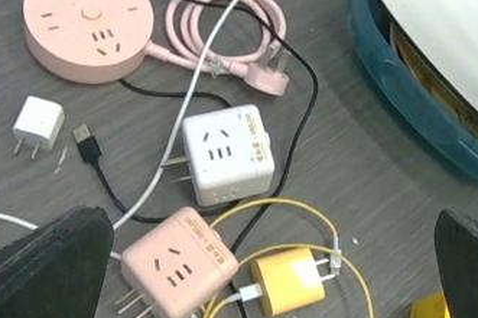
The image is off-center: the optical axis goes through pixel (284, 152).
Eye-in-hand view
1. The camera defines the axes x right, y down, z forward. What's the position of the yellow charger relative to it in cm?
(0.4, 9.3, 40.9)
